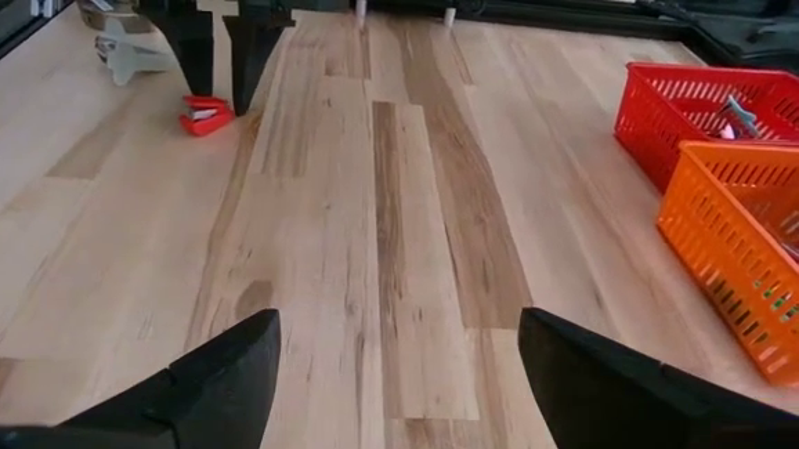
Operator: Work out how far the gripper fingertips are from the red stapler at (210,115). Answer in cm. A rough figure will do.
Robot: 28cm
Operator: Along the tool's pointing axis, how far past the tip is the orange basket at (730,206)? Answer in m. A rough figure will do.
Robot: 0.14m
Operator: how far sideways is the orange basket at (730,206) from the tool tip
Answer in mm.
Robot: Right: 190mm
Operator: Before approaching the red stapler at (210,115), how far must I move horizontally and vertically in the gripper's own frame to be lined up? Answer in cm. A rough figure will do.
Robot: Left: 13cm, up: 3cm
